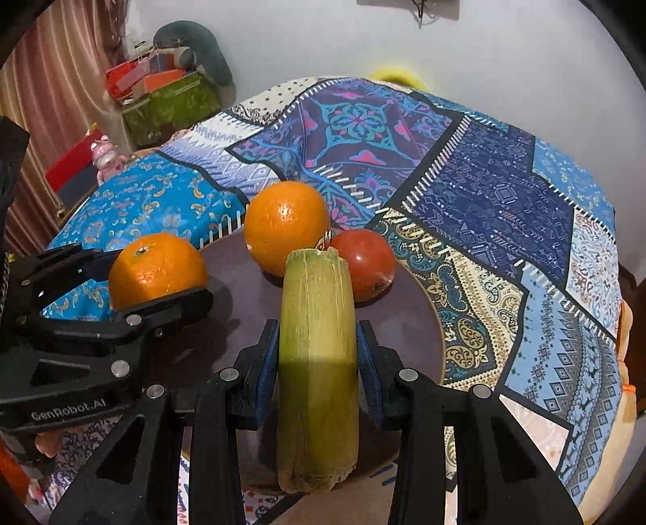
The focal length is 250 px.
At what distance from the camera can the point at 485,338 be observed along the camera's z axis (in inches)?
5.94

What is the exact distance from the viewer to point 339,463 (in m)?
0.07

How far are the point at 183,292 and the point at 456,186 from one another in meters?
0.28

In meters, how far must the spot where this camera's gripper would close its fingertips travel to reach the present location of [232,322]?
0.07

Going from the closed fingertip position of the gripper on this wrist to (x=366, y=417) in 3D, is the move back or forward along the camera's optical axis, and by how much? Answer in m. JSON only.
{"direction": "back", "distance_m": 0.020}

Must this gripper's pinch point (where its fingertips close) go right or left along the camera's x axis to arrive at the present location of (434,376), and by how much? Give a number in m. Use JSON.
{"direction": "right", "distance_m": 0.065}

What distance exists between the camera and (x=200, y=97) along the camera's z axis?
3.372ft

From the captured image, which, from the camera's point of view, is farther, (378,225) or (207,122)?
(207,122)

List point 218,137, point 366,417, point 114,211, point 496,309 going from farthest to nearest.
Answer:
point 218,137 > point 114,211 > point 496,309 > point 366,417

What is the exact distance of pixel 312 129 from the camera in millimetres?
269

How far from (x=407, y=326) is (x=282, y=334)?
0.09m

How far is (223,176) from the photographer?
238mm

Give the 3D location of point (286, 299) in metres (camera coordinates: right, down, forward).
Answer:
(-0.013, 0.014, 0.114)

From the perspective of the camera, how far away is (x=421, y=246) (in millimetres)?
209

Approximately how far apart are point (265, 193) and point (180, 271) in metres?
0.08

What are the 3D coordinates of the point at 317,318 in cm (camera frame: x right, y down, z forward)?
(0.1, 2.1, 10.2)

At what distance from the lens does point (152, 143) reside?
40.94 inches

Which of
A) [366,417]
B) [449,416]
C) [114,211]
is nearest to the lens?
[449,416]

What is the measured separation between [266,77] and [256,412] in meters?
1.41

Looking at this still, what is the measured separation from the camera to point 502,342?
0.479ft

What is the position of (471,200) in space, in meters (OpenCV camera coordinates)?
(0.170, -0.073, 0.227)

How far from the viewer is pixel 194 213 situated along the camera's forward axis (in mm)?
211

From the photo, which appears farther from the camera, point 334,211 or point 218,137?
point 218,137

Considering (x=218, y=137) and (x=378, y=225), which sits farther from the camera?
(x=218, y=137)

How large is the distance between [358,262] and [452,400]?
101 millimetres

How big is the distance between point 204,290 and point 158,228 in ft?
0.41

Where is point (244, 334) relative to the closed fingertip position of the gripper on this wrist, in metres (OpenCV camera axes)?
(-0.048, 0.007, 0.026)
